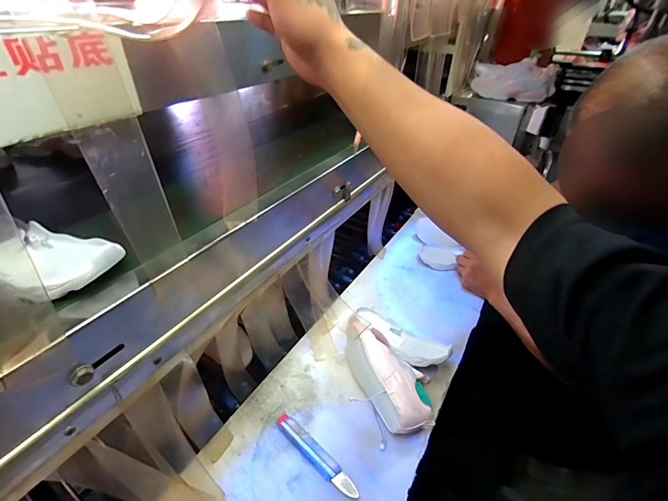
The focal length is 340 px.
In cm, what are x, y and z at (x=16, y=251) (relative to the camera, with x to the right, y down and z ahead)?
(-34.9, 0.1, 37.1)

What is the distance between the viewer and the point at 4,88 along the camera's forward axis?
0.974 ft

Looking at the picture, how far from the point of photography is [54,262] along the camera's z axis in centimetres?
37.3

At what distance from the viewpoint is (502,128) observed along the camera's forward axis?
1.037 metres

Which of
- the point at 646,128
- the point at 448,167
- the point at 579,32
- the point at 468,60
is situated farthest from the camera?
the point at 579,32

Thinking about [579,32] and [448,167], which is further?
[579,32]

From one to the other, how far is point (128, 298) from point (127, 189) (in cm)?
12.0

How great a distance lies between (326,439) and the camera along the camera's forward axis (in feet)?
1.798

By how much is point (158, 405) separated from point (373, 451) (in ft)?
1.077

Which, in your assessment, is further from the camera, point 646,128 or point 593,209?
point 593,209

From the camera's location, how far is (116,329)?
360 millimetres

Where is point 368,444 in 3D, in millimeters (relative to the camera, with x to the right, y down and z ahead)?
(55, 313, 544)

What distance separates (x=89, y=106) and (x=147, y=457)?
1.335 ft

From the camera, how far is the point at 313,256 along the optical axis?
2.155 feet

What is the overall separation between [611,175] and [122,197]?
2.423ft

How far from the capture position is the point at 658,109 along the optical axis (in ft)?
1.438

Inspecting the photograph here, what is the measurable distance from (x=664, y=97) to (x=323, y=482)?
0.690 m

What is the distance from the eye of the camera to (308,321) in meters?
0.666

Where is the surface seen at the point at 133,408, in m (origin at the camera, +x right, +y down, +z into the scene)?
(-0.235, 0.186, 0.397)

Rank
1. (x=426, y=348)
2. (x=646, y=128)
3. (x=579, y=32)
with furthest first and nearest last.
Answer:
1. (x=579, y=32)
2. (x=426, y=348)
3. (x=646, y=128)

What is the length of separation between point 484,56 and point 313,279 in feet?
3.781

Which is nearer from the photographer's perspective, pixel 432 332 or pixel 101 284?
pixel 101 284

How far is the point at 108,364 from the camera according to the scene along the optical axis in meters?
0.361
